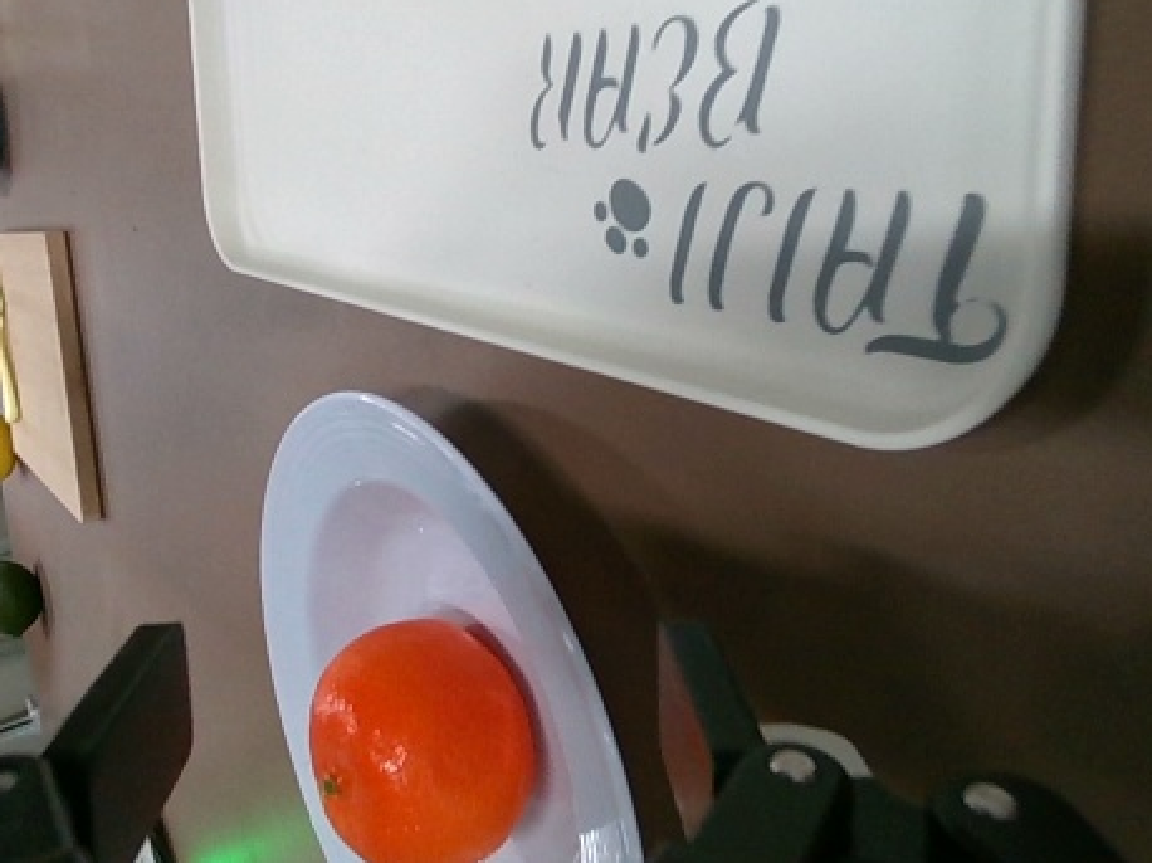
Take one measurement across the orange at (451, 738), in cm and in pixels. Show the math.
True size ~ 6.6 cm
Endpoints: (319, 783), (529, 713)
Size in the image = sqrt((529 - 319)**2 + (783 - 713)**2) = 221 px
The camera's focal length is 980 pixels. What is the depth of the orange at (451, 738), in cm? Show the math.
Distance = focal length * true size / size in the image = 980 * 6.6 / 221 = 29.3 cm
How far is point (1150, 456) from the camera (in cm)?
15.4
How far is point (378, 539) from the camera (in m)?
0.349
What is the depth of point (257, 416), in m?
0.476
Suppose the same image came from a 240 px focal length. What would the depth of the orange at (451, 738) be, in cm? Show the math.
Distance = focal length * true size / size in the image = 240 * 6.6 / 221 = 7.2 cm
